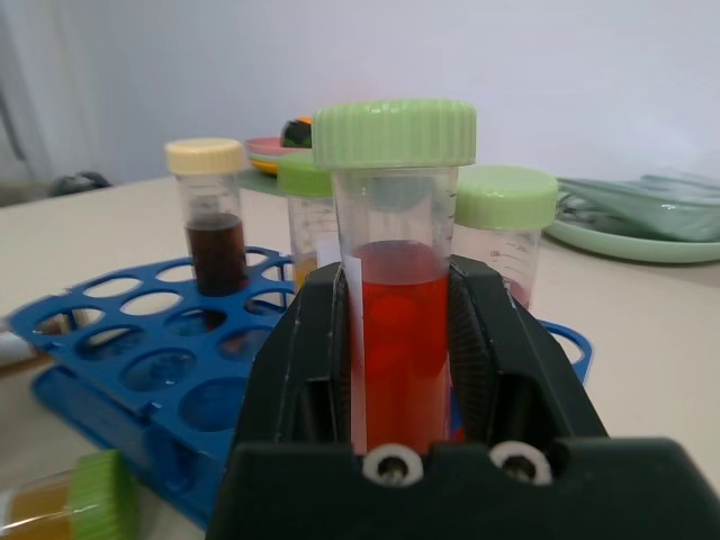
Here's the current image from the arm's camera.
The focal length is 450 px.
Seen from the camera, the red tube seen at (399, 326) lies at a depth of 92 millimeters.
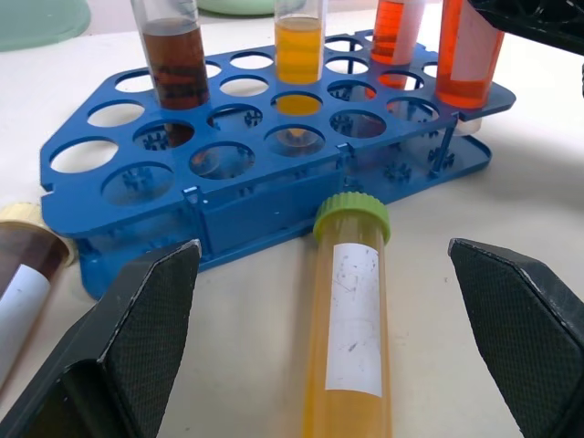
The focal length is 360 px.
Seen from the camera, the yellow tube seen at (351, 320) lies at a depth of 118 millimeters.
